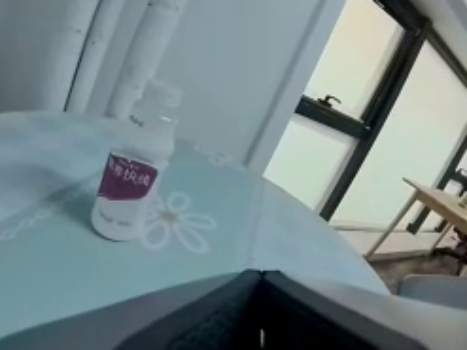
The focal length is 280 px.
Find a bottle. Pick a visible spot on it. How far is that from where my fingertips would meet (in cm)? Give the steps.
Where the fingertips would meet: pixel (271, 266), depth ≈ 11.0 cm
Bottle: pixel (137, 165), depth ≈ 28.6 cm
Forward = object depth − fingertip depth = 28.6 − 11.0 = 17.6 cm
Right of the fingertips ≈ -12.8 cm
Down from the fingertips ≈ -2.2 cm
Distance = √(forward² + right² + down²) = √(17.6² + (-12.8)² + (-2.2)²) = 21.9 cm
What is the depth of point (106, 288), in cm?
24.7
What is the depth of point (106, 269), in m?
0.270
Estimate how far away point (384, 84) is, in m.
1.795
